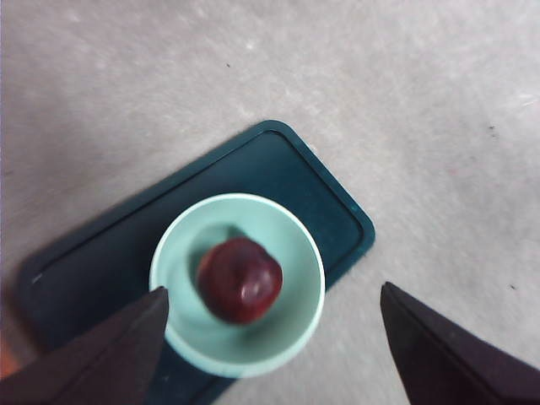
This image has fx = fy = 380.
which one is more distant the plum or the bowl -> The bowl is further away.
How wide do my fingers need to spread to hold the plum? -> Something like 2.4 inches.
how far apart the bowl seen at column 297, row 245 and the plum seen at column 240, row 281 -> My estimate is 2.4 inches.
